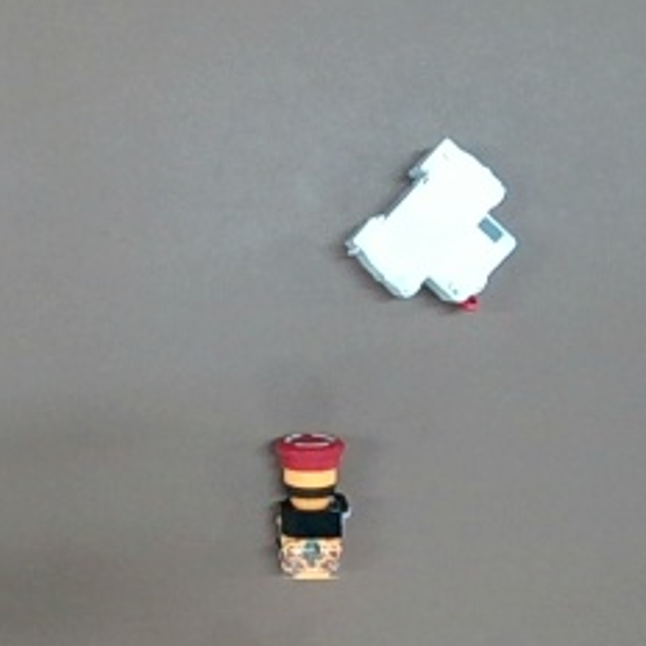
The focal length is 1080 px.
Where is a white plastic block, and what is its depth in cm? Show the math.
Pixel: (441, 238)
Edge pixels: (391, 292), (495, 175)
Size in the image = √((495 − 391)² + (292 − 175)²) = 157 px
Physical size ≈ 8.1 cm
Depth = focal length × physical size ÷ size in the image = 1080 × 8.1 ÷ 157 = 55.7 cm
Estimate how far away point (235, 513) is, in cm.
62.3
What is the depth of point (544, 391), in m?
0.612
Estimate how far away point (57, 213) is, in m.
0.606
